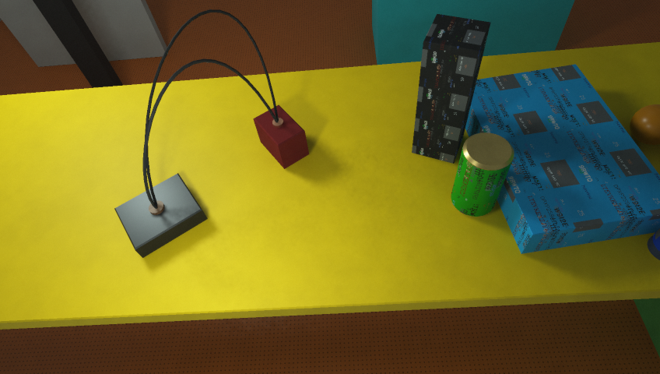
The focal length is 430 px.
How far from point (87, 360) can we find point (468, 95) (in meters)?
1.440

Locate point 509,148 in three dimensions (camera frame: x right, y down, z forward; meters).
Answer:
(0.238, -0.051, 0.570)

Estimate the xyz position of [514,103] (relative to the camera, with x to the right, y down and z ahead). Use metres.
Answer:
(0.306, -0.138, 0.709)

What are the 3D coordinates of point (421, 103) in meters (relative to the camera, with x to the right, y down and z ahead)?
(0.137, -0.125, 0.641)

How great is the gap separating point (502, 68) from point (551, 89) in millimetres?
147

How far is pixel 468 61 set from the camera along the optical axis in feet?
1.815

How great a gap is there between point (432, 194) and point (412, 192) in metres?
0.032

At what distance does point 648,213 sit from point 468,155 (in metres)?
0.252

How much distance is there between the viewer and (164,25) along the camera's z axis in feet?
8.252

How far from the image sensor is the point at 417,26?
1.928 metres

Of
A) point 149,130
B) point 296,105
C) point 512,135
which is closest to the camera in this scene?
point 149,130

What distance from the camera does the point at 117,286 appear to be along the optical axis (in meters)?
0.635

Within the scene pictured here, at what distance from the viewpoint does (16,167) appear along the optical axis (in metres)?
0.797

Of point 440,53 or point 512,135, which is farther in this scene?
point 512,135

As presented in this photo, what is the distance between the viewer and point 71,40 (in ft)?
5.641

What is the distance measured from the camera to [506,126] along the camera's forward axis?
68.1cm

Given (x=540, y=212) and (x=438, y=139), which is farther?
(x=438, y=139)

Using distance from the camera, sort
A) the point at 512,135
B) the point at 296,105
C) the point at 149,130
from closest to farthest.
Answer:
the point at 149,130
the point at 512,135
the point at 296,105

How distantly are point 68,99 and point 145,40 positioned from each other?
1526 millimetres

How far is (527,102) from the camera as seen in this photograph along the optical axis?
2.322ft

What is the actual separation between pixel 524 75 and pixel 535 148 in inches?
6.57

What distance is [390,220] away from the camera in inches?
26.03
